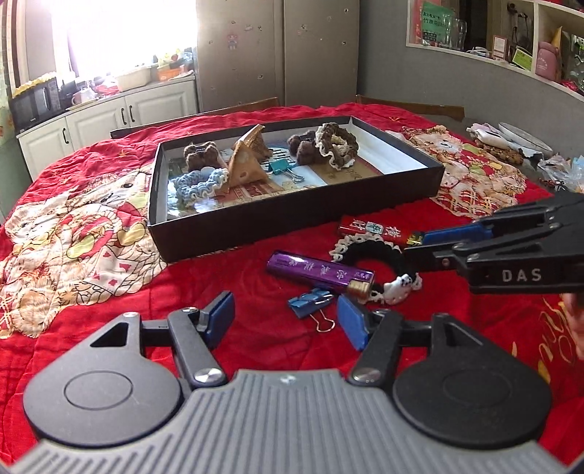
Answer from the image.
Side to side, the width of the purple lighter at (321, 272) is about 1.9cm.
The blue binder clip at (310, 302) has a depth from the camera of 18.1cm.
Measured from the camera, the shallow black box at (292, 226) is 24.3cm away.
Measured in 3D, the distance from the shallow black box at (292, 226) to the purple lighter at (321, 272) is 6.5cm.
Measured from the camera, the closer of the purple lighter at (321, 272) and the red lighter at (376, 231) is the purple lighter.
